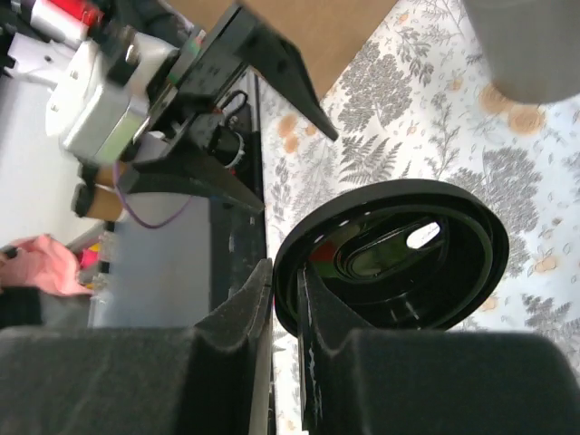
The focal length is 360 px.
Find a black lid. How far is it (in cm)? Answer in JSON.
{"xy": [411, 253], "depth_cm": 15.3}
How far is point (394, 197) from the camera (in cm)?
11.7
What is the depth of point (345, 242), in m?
0.143
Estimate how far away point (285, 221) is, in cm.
51.7
